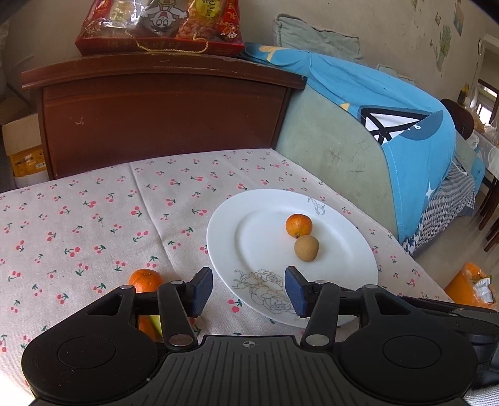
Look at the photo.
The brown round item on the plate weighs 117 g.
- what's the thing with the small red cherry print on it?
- It's a tablecloth covering the table.
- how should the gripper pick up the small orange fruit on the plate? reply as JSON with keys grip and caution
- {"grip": "close gently around its sides", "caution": "don't squeeze hard, it can bruise or roll away"}
- Give me the width of the brown round fruit at (307, 248), please. [inches]
- 1.1 inches
- which one closer to camera, the red snack bag at (159, 24) or the blue cloth at (389, 103)?
- The blue cloth
- how far is it the blue cloth at (389, 103) to the white plate at (249, 215)
[inches]
- 10.2 inches
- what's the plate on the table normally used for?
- It's used for holding and serving food.
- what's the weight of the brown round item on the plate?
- 117 g
